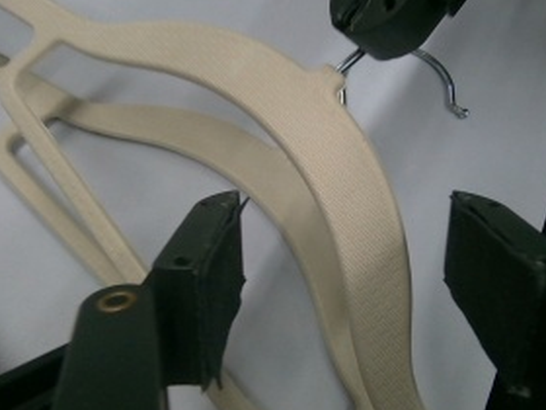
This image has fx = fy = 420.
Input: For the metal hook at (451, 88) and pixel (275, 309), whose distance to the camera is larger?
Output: The metal hook at (451, 88).
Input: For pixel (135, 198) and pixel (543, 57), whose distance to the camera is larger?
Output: Pixel (543, 57).
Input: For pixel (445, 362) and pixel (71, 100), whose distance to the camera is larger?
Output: Pixel (71, 100).
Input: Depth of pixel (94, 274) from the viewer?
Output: 5.3in.
